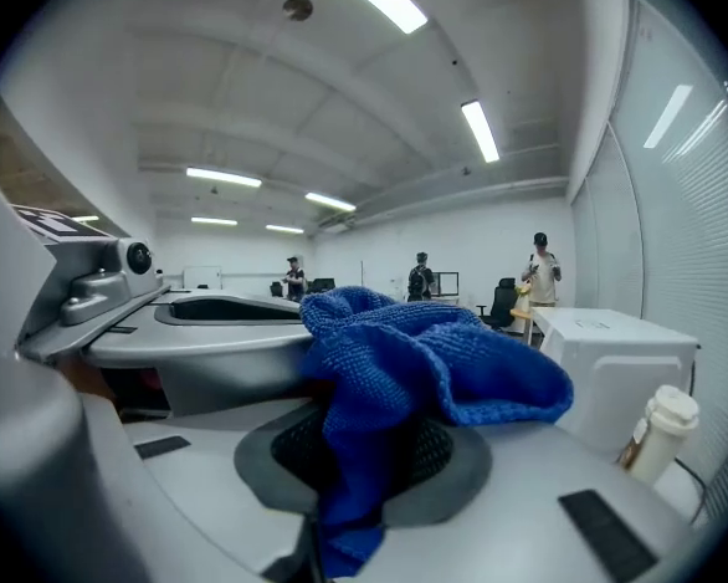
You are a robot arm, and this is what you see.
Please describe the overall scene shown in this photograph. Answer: The photograph shows a wide, fisheye view of a white-walled room lit by long ceiling lights. In the foreground, a textured blue cloth is draped over grey and silver equipment with dark inset areas. Several people are visible in the background, along with an office chair.
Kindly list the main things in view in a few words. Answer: Cloth, grey equipment, lidded cup, white box-like unit, office chair, people, ceiling lights.
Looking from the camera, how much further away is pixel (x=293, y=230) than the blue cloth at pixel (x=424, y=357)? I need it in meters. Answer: Seen from the camera, pixel (x=293, y=230) lies further off than the blue cloth at pixel (x=424, y=357) by about 5.38 metres.
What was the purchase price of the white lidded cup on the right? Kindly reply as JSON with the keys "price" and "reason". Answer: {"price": null, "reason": "The price cannot be determined from the photograph."}
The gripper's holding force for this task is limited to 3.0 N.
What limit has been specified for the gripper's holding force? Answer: The specified holding force limit is 3.0 N.
